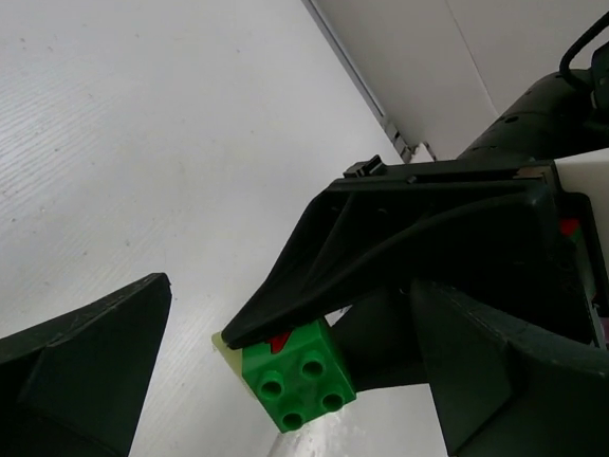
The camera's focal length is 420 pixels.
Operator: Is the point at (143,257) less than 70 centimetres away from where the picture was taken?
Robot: yep
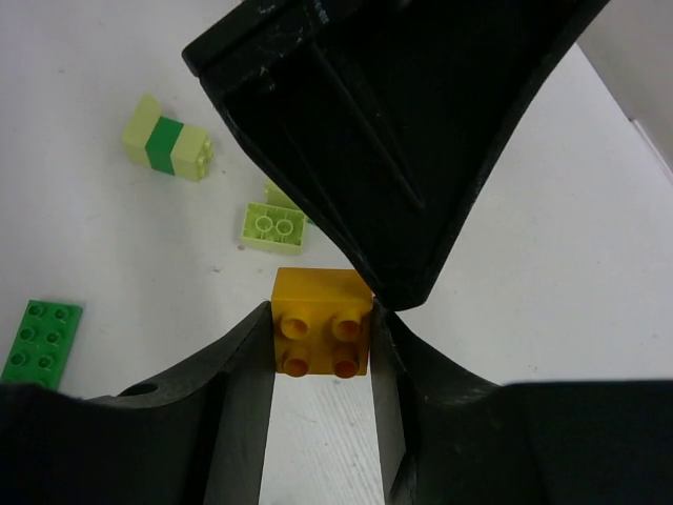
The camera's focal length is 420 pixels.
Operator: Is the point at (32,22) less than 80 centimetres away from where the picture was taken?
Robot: yep
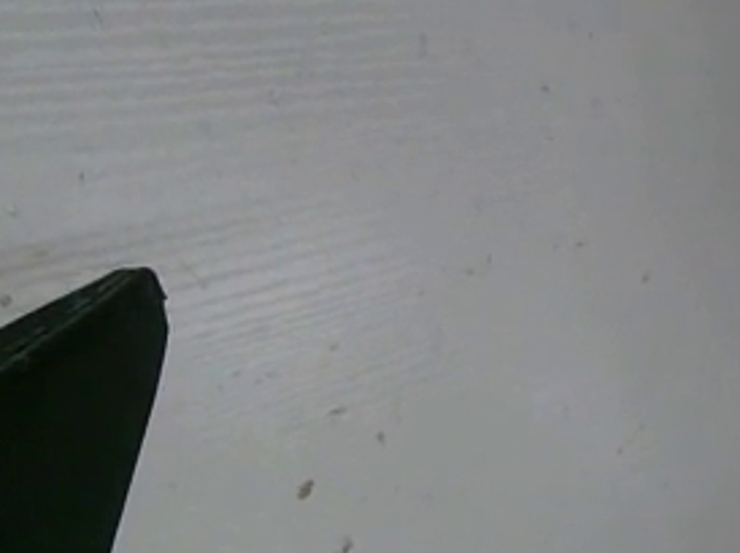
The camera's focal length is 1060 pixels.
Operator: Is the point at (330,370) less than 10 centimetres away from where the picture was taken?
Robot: nope
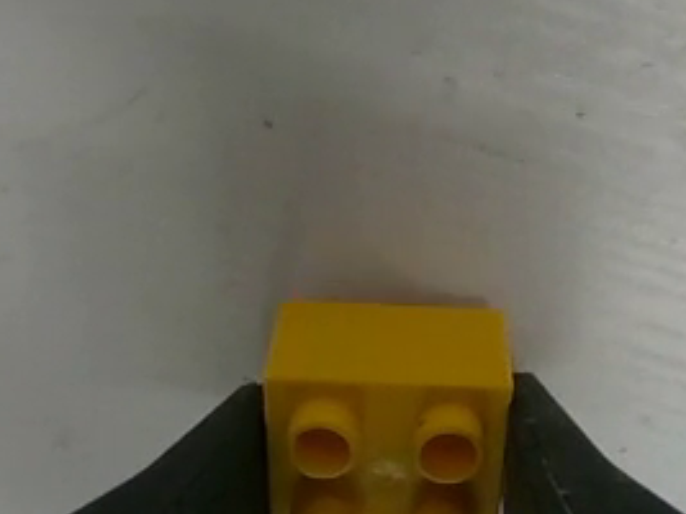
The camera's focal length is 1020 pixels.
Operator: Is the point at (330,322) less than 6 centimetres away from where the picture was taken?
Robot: nope
